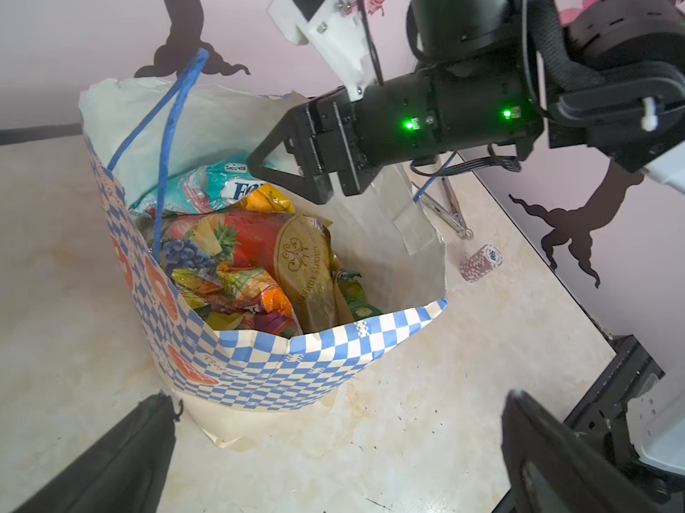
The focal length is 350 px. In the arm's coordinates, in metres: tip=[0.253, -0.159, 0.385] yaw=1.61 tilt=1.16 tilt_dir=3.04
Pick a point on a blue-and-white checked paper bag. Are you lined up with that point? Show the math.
Blue-and-white checked paper bag: pixel (250, 369)
Spot straight below the gripper: (227, 485)
Offset right in the picture ≈ -0.010 m, after correcting for the viewing angle (in raw pixels, the point is right of the landing spot)
Offset up in the picture ≈ 0.051 m
Picture right, in the arm's axes = (cos(yaw), sin(yaw)) = (cos(1.61), sin(1.61)) = (-0.039, 0.999)
Picture up, in the arm's axes = (-sin(yaw), cos(yaw)) = (-0.999, -0.039)
Move = offset right × picture right + offset up × picture up = -0.010 × (-0.039, 0.999) + 0.051 × (-0.999, -0.039) = (-0.051, -0.012) m
New position = tip + move = (0.253, -0.159) + (-0.051, -0.012) = (0.202, -0.171) m
Length of the move = √((-0.051)² + (-0.012)²) = 0.052 m
Lined up (within 0.02 m)? 0.052 ≥ 0.02, so no
